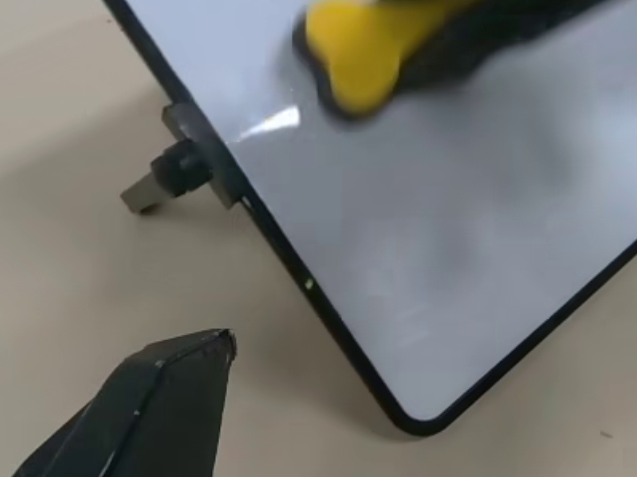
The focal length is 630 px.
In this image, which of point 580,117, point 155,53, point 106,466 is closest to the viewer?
point 106,466

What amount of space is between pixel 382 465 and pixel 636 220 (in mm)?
133

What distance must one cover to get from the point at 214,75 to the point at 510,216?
103 millimetres

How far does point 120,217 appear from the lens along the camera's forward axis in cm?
27.7

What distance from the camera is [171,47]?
18.1 cm

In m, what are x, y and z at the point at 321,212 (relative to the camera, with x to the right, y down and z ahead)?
(0.001, -0.007, 0.187)

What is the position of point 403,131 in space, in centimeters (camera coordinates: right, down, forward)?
(2.7, -3.4, 20.1)

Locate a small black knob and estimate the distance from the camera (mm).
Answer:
[178, 176], 176 mm

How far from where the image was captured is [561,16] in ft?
0.537

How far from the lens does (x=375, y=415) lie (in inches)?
7.75

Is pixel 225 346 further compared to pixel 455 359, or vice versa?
pixel 455 359

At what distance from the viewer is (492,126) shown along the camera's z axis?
0.697ft

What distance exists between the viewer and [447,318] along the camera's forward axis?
0.195 metres

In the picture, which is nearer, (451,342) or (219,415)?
(219,415)

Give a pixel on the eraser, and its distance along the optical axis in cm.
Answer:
[361, 48], 18.8 cm

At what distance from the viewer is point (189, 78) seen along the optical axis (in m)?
0.181

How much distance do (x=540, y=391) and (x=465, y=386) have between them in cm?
2.6

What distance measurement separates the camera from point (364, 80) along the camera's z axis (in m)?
0.188

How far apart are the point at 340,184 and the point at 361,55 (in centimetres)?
3.8
